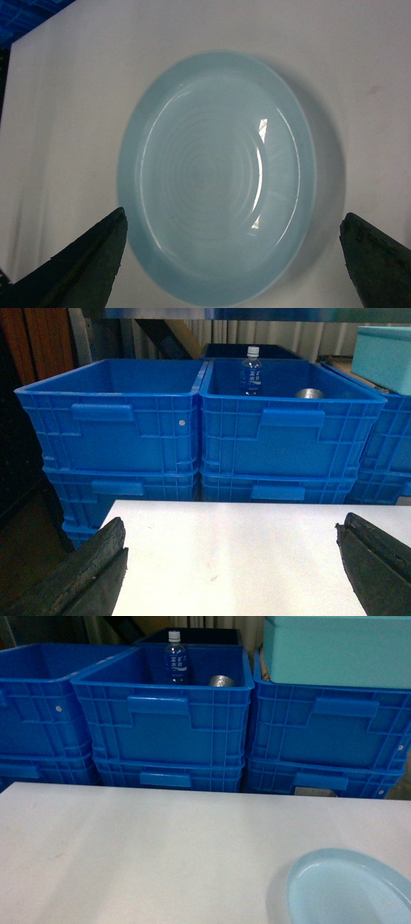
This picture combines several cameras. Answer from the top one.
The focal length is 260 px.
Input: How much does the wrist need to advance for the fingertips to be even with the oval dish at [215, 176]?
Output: roughly 0.090 m
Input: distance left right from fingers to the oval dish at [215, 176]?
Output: 0.006 m to the left
